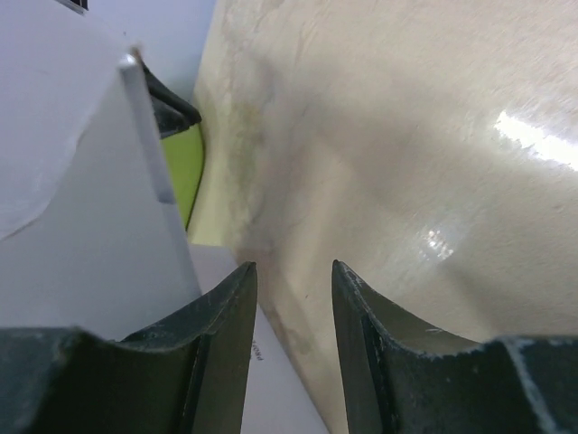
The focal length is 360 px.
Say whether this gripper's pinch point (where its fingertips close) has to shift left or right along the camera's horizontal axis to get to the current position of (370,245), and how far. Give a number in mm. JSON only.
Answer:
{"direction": "right", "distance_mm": 46}

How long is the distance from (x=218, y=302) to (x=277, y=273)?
0.222m

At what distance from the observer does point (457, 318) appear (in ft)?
0.529

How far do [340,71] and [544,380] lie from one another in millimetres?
260

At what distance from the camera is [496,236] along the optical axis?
0.488ft

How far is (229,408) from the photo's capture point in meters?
0.088

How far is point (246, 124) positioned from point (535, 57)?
1.039ft

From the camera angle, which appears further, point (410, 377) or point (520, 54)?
point (520, 54)

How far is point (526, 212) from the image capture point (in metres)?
0.140

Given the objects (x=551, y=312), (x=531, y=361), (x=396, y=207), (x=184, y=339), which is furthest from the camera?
(x=396, y=207)

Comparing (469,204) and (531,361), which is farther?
(469,204)

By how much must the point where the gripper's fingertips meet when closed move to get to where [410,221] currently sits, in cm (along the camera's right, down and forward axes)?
(6.3, -1.9, 4.1)

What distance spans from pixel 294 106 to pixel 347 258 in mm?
154

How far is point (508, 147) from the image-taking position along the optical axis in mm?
147

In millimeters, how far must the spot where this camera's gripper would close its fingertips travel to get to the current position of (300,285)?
135

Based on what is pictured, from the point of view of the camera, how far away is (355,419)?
8.8cm

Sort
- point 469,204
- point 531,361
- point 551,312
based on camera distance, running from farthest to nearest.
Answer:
point 469,204 > point 551,312 > point 531,361

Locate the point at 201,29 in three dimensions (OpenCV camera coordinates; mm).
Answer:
(-174, -356, 649)

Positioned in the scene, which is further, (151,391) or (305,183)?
(305,183)

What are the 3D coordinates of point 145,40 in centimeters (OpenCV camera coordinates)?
(-26.9, -32.6, 62.9)

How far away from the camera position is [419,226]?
7.26 inches

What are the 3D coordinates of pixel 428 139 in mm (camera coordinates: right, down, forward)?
(69, -43, 184)

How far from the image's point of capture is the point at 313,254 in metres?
0.268

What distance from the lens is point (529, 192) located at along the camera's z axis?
0.455ft

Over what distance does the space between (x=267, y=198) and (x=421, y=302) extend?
20.0 cm

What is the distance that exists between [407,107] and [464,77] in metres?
0.035

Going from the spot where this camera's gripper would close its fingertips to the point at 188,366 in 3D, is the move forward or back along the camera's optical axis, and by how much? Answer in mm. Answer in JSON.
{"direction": "back", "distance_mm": 94}
